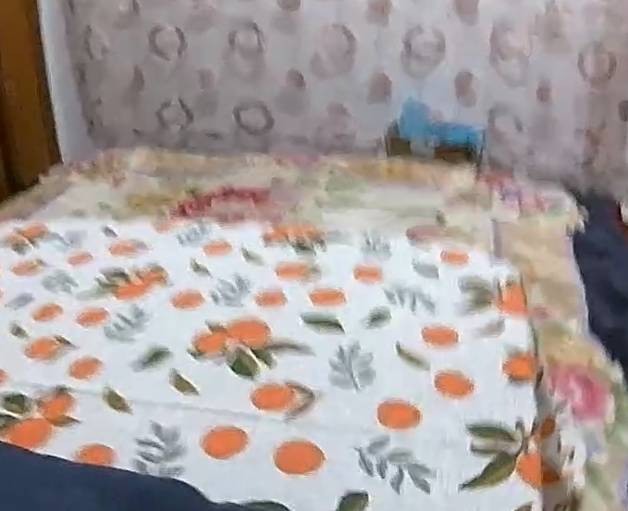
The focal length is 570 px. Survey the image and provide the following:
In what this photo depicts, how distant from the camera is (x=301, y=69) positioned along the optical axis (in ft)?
6.355

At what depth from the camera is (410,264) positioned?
336mm

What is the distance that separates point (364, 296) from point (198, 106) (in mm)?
1904

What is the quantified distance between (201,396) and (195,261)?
0.418 ft

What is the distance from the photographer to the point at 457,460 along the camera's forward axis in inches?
7.64

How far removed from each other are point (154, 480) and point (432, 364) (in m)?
0.134

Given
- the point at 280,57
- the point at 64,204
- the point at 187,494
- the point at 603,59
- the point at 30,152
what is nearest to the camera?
the point at 187,494

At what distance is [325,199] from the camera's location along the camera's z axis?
3.680ft

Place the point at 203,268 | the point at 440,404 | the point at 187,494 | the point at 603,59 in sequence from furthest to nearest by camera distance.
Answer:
the point at 603,59 > the point at 203,268 > the point at 440,404 > the point at 187,494

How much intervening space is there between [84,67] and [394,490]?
2.252 meters

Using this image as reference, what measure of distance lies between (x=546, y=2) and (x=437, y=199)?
3.407 feet

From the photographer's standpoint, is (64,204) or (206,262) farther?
(64,204)

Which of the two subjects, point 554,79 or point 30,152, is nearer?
point 30,152

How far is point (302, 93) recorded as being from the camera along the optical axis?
197.5cm

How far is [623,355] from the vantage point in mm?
676

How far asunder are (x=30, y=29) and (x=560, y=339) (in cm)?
206.9

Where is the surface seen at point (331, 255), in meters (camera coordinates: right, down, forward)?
(0.011, 0.000, 0.347)

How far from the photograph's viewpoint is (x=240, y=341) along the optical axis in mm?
268

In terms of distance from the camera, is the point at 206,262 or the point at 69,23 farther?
the point at 69,23

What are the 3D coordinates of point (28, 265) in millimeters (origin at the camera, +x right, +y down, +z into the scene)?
(-191, -3, 354)

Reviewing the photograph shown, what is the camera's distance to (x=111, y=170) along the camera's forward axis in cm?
130.6

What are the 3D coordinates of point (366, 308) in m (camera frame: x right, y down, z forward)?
(0.027, 0.027, 0.292)

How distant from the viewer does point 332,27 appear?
6.091 feet
